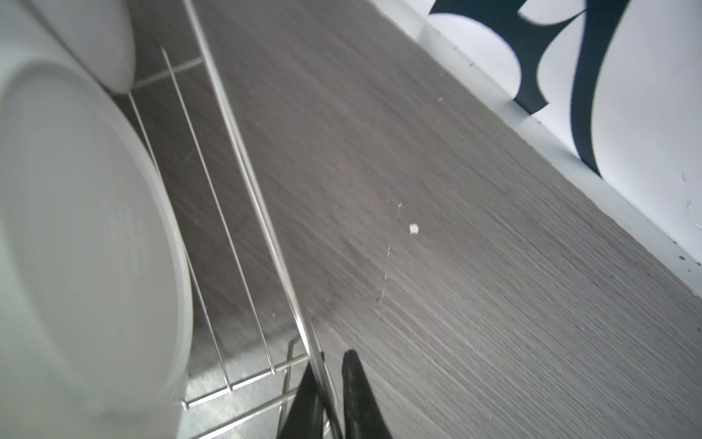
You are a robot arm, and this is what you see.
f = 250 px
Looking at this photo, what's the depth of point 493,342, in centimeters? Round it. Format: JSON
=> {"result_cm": 19}
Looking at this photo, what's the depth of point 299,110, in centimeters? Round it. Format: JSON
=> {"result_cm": 19}
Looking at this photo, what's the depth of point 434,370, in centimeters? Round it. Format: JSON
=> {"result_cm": 18}
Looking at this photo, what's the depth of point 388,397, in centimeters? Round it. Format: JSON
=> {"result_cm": 18}
